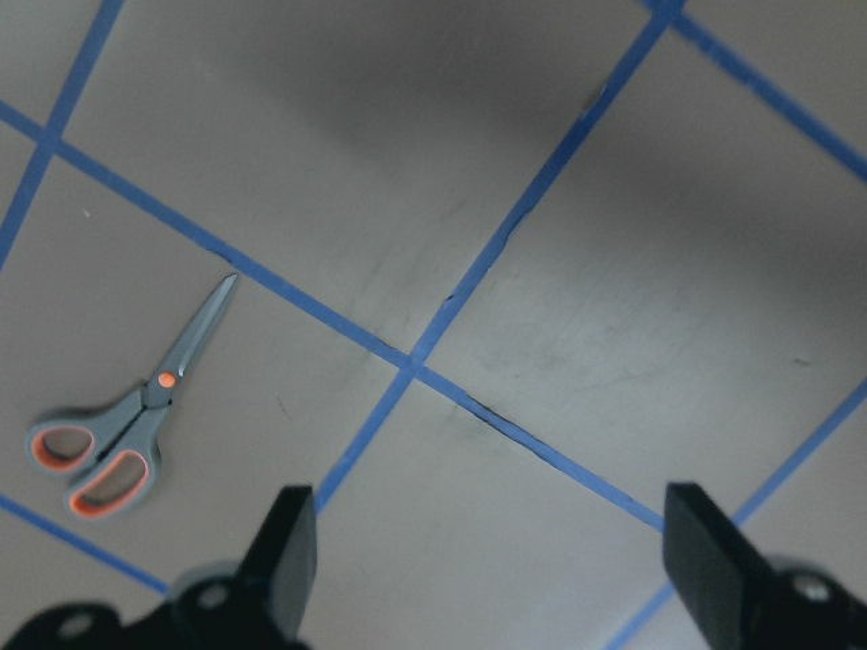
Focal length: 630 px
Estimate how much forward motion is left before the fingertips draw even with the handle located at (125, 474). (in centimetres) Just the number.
23.6

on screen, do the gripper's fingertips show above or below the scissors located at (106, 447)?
below

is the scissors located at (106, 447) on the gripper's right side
no

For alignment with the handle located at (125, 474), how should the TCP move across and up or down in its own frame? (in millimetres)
213 to the left, then 63 down

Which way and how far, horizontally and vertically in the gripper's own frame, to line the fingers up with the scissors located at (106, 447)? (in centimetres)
21.9 to the left, then 4.2 down

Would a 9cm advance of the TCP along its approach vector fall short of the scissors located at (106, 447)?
yes

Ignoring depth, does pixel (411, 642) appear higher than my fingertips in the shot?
no

